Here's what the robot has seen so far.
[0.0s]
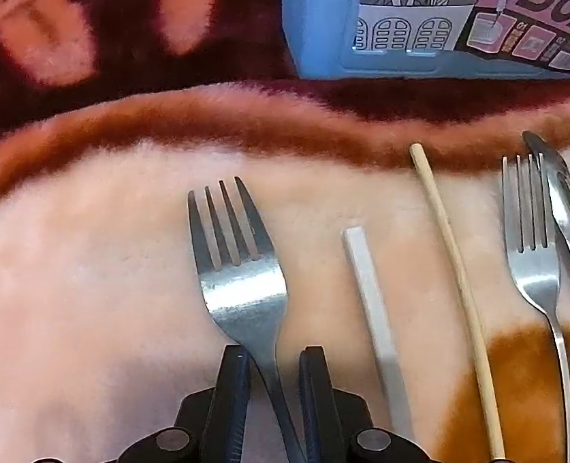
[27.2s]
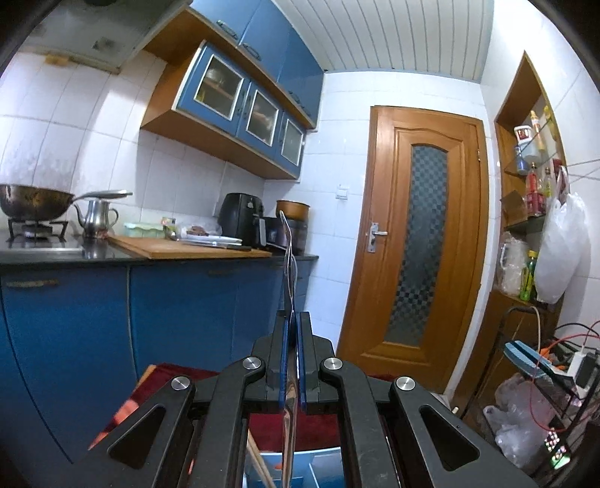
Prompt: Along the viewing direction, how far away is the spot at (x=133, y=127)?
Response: 29.7 in

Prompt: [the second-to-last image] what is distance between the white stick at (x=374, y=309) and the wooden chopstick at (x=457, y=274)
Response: 1.2 in

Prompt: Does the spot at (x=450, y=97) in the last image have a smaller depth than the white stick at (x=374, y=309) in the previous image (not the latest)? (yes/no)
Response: no

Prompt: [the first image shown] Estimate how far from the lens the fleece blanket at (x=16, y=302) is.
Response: 4.8 in

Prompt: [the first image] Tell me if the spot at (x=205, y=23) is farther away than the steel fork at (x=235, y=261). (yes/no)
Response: yes

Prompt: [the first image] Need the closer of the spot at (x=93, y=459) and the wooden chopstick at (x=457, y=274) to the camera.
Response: the spot at (x=93, y=459)

